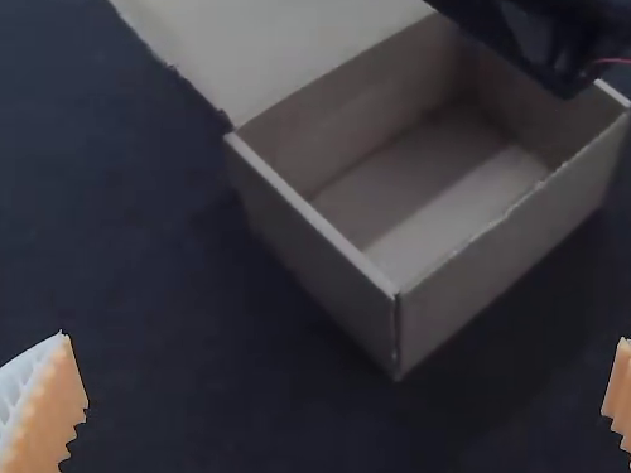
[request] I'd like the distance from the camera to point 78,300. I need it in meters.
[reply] around 0.401 meters
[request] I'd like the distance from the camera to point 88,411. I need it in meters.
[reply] around 0.359 meters
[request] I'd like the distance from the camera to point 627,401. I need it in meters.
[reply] around 0.120 meters
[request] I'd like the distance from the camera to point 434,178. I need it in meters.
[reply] around 0.425 meters
